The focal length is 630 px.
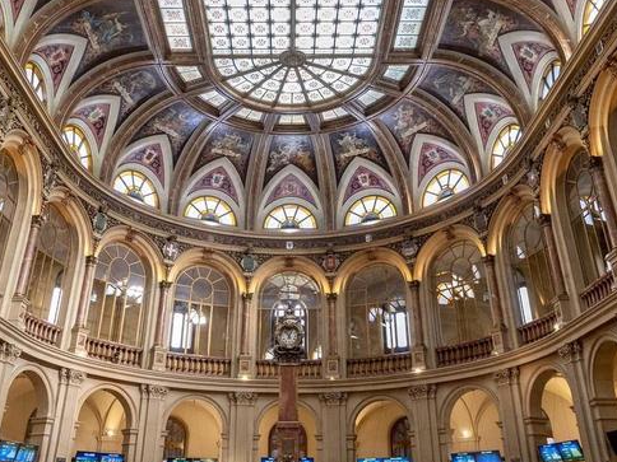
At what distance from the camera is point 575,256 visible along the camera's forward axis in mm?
18442

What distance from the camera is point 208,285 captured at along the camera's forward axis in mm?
26351

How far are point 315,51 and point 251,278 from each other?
9723mm

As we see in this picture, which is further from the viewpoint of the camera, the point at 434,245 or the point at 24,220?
the point at 434,245

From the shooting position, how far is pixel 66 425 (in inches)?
817

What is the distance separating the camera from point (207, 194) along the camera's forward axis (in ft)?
90.3

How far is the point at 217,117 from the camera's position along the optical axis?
25.6 metres

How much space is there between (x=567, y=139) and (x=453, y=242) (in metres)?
7.62

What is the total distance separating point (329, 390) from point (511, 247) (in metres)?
8.82

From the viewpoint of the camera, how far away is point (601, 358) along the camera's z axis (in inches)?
678

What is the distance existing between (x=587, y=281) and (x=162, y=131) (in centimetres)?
1656

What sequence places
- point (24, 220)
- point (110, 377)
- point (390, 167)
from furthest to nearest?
point (390, 167) > point (110, 377) > point (24, 220)

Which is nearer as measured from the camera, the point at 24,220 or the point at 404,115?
the point at 24,220

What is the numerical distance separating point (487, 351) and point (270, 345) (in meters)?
8.63

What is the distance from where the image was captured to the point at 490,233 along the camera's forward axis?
22.6 m

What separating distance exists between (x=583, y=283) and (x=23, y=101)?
1669 cm

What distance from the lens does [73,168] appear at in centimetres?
2097

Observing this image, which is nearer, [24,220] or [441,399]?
[24,220]

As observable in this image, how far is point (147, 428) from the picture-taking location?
23.2m

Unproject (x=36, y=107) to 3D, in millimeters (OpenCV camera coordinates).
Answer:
(-8114, -3740, 17940)

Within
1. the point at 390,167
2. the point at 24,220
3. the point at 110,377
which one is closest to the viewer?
the point at 24,220

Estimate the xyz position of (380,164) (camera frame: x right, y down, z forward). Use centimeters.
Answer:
(311, -308, 2756)

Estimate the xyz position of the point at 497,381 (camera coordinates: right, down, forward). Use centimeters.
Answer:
(615, 474, 2164)
